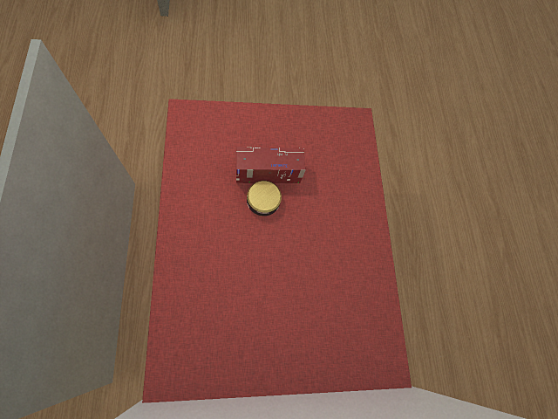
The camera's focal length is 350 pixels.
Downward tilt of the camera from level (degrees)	69°
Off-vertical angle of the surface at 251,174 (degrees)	1°
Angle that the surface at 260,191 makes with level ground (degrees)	0°
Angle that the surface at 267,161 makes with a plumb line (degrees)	90°
